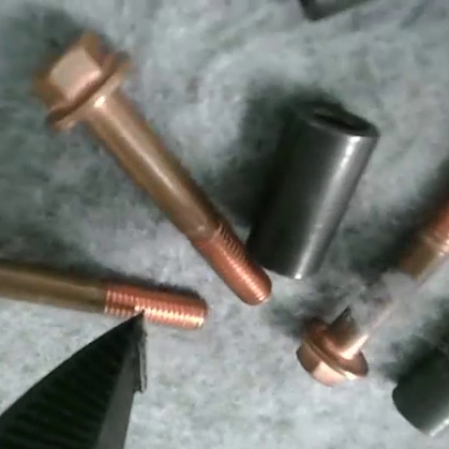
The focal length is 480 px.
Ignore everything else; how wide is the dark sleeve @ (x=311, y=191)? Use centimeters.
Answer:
1.6 cm
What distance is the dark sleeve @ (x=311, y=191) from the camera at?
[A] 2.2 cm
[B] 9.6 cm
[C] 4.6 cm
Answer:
B
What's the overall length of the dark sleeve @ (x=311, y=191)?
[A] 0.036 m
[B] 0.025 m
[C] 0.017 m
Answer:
A
